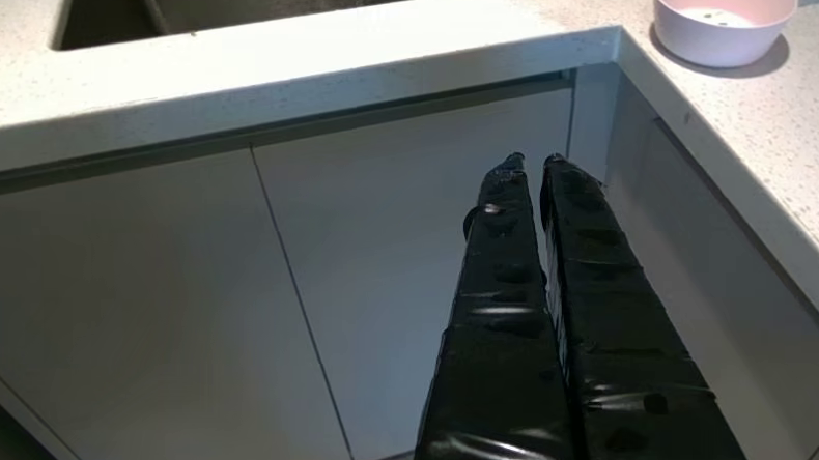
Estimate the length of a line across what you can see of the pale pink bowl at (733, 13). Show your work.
Real size ~ 11.6 cm
Endpoints: (655, 13), (793, 13)
Apparent size = 793 - 655 = 138 px
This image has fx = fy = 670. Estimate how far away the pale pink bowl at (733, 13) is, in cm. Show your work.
Distance from the camera = focal length * real size / apparent size = 670 * 11.6 / 138 = 56.3 cm
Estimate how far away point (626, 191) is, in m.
0.699
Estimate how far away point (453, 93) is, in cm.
60.3
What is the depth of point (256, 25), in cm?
58.6
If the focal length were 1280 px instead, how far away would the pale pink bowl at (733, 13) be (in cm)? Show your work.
Distance from the camera = focal length * real size / apparent size = 1280 * 11.6 / 138 = 107.6 cm
